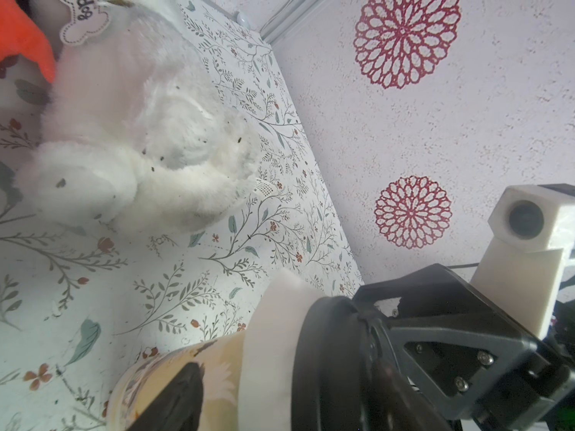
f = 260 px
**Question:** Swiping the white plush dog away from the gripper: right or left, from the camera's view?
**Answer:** Left.

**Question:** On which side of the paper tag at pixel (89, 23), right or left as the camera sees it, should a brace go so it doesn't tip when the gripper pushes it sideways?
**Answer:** Left.

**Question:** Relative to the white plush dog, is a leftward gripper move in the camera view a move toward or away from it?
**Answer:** Toward.

